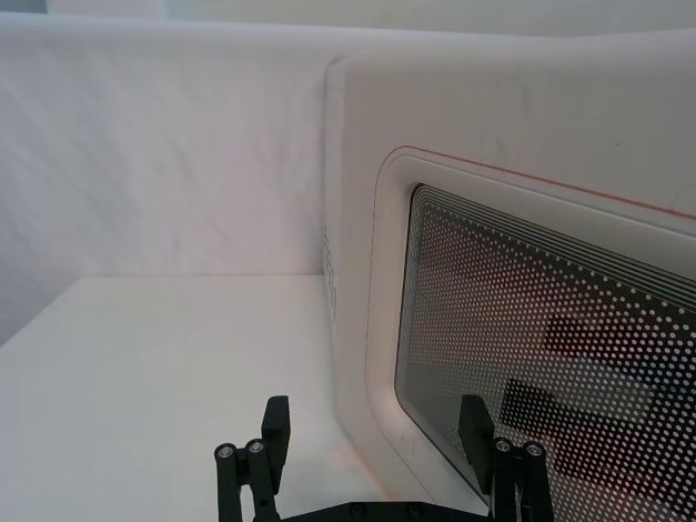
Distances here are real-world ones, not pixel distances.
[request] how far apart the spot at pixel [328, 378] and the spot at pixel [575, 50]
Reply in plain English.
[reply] A string stretched from the spot at pixel [328, 378] to the spot at pixel [575, 50] would measure 0.312m.
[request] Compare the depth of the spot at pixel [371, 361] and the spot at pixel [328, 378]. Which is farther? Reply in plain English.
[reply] For the spot at pixel [371, 361] versus the spot at pixel [328, 378], the deeper object is the spot at pixel [328, 378].
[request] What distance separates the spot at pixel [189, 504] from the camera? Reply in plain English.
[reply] The estimated depth of the spot at pixel [189, 504] from the camera is 0.262m.
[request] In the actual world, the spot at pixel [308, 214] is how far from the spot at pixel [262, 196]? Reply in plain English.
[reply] Measured in 3D, the distance from the spot at pixel [308, 214] to the spot at pixel [262, 196] is 0.060m.
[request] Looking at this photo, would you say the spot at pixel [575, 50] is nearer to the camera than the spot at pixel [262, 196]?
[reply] yes
